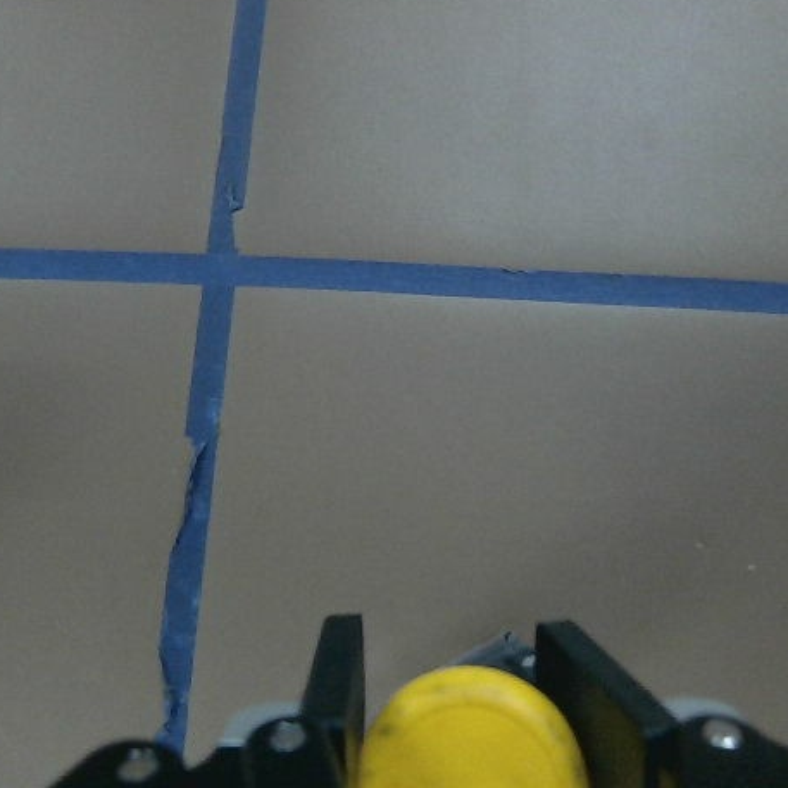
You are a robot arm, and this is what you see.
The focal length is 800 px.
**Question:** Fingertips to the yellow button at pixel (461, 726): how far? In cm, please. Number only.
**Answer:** 3.2

